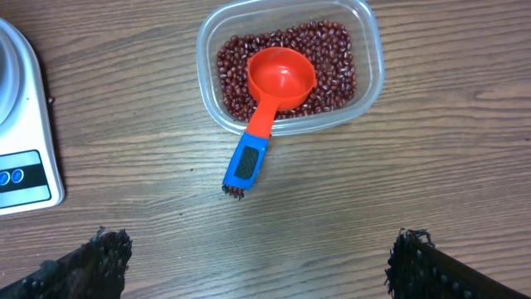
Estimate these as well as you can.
Prompt: Could you say whether the scoop at (280, 71) or the scale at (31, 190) is closer to the end effector tips?
(a) the scale
(b) the scoop
Response: b

